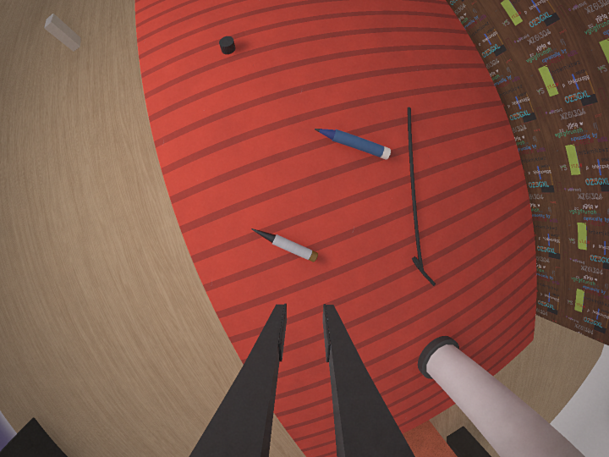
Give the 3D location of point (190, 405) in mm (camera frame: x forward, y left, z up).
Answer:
(988, 595, -927)

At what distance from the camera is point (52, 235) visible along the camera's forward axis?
0.84 m

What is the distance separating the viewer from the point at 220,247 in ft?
1.11

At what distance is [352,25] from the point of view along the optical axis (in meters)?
0.33

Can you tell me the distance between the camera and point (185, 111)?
1.039ft

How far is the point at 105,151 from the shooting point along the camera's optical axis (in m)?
0.86

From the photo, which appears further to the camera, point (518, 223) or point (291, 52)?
point (518, 223)

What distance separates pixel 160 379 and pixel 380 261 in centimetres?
125.4

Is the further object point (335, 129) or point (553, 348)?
point (553, 348)

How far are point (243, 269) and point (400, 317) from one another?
26.5cm

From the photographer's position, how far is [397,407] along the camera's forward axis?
39.9 centimetres

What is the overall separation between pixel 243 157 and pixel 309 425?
1.603 ft

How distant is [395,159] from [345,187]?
94 mm

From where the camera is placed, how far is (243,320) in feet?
1.15

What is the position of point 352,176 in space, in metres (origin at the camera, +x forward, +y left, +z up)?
(0.352, -0.069, 0.075)

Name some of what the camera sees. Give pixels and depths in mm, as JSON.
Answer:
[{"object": "cap", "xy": [227, 45], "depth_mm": 294}, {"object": "marker", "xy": [288, 245], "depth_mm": 335}]

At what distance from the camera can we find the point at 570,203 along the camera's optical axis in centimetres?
35.5

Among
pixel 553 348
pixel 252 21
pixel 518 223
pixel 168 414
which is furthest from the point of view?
pixel 553 348
